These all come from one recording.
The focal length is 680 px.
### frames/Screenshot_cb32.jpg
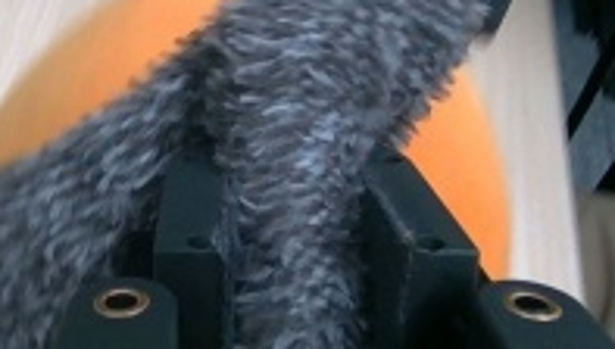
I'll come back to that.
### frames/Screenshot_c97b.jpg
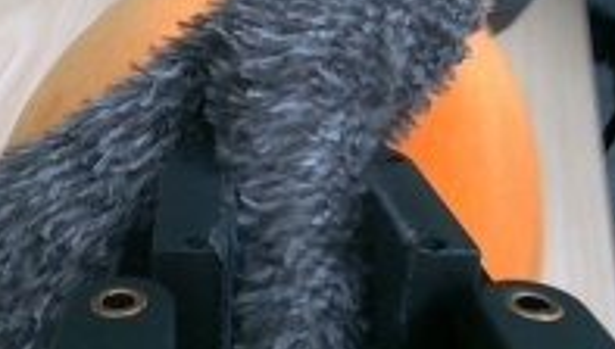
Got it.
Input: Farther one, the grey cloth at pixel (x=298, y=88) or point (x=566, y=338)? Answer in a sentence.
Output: In this photo, of the grey cloth at pixel (x=298, y=88) and point (x=566, y=338), the more distant one is the grey cloth at pixel (x=298, y=88).
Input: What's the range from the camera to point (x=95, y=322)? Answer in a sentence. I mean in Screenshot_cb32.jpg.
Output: Relative to the camera, point (x=95, y=322) sits at a depth of 66 mm.
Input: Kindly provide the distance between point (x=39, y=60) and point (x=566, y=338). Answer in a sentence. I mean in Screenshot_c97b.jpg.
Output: The actual distance between point (x=39, y=60) and point (x=566, y=338) is close to 207 mm.
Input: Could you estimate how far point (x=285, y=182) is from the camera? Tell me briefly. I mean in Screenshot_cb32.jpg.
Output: The z-distance from the camera to point (x=285, y=182) is 90 mm.
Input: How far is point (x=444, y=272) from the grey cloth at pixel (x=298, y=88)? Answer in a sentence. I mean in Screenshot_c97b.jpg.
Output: Point (x=444, y=272) and the grey cloth at pixel (x=298, y=88) sit about 33 mm from each other.
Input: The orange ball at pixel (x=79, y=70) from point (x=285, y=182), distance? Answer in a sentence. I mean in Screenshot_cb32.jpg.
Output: Going straight from the orange ball at pixel (x=79, y=70) to point (x=285, y=182) covers 70 mm.
